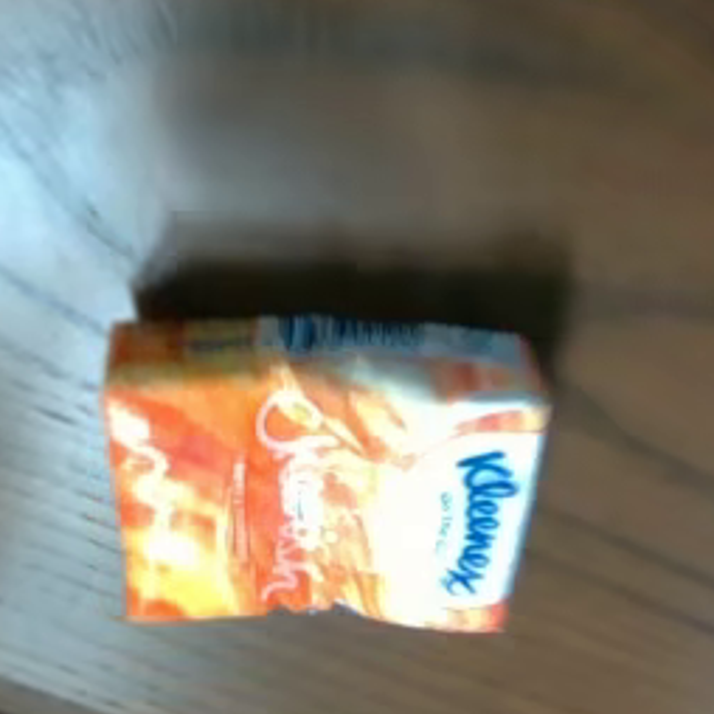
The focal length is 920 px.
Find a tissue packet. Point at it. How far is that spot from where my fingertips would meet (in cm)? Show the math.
Where the fingertips would meet: at (256, 643), depth ≈ 9.5 cm
Tissue packet: at (327, 439), depth ≈ 15.4 cm
Forward = object depth - fingertip depth = 15.4 - 9.5 = 5.9 cm
Right of the fingertips ≈ 1.2 cm
Down from the fingertips ≈ -1.3 cm
Total distance = sqrt(forward^2 + right^2 + down^2) = sqrt(5.9^2 + 1.2^2 + (-1.3)^2) = 6.2 cm
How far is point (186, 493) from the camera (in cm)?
16.0
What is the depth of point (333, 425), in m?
0.152
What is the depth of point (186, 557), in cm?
16.5
